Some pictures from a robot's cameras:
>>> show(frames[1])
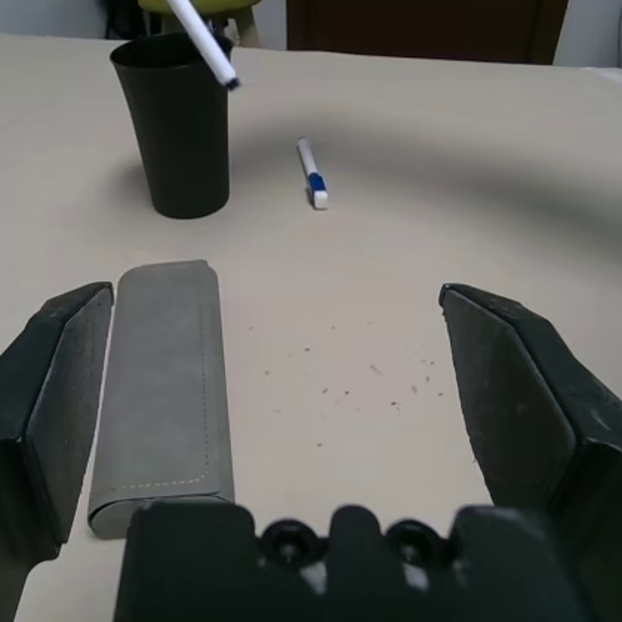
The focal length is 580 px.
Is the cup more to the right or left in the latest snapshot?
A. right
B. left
B.
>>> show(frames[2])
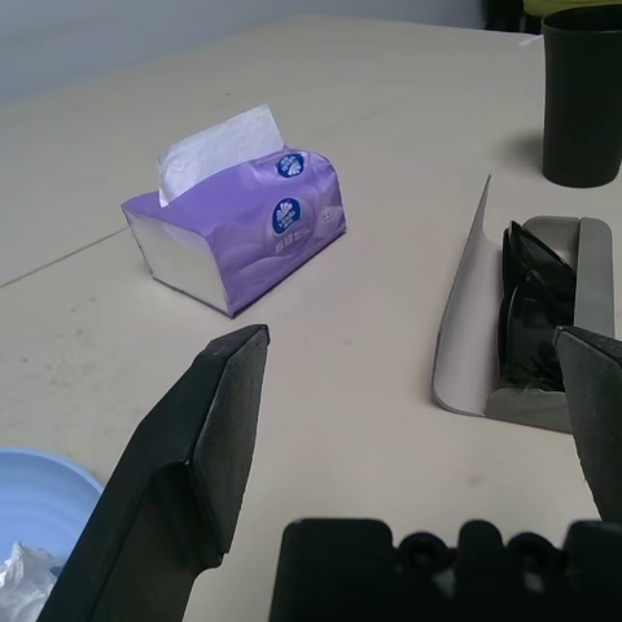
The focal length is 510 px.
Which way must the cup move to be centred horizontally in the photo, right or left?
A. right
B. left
B.
